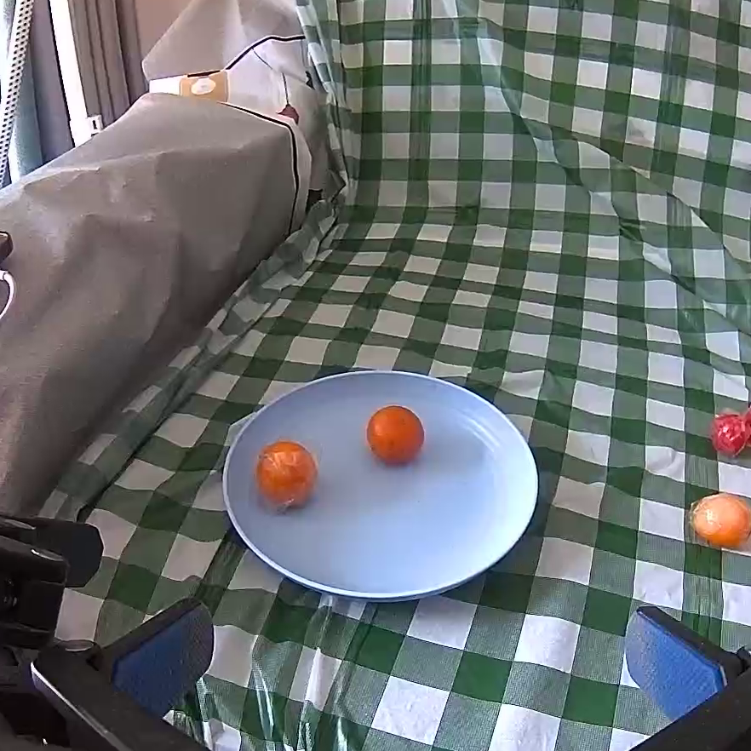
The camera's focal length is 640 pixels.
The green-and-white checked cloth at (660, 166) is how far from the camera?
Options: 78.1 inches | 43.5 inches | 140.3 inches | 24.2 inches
24.2 inches
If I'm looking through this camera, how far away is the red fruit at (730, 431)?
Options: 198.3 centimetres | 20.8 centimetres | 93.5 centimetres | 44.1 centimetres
44.1 centimetres
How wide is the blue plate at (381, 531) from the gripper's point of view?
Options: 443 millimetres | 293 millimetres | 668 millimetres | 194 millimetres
194 millimetres
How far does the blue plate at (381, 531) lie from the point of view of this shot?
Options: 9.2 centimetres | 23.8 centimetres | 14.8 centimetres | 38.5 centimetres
38.5 centimetres
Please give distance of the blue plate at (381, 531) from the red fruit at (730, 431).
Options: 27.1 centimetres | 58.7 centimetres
27.1 centimetres
